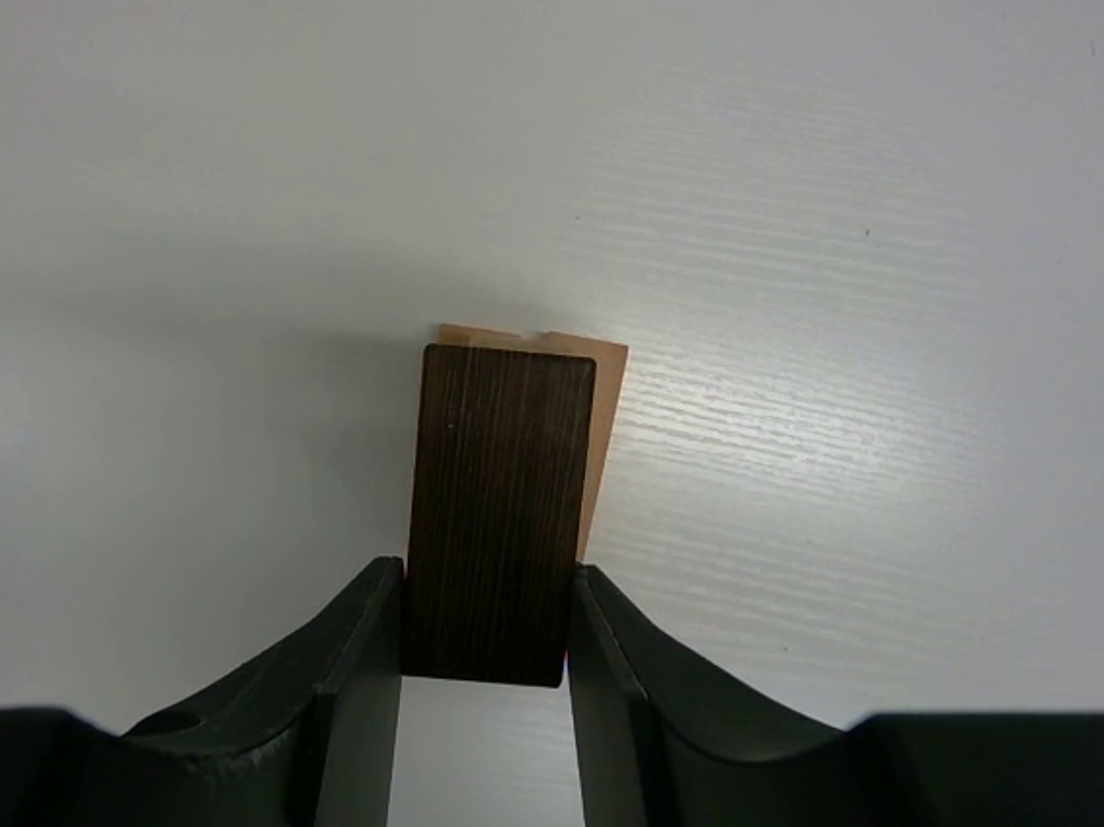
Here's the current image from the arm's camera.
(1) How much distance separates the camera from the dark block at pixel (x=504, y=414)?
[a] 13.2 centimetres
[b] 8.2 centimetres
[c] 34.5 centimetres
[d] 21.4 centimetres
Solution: a
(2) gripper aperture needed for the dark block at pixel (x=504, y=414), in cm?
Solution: 2.9 centimetres
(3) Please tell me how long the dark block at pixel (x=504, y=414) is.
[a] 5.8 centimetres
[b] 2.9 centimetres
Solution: a
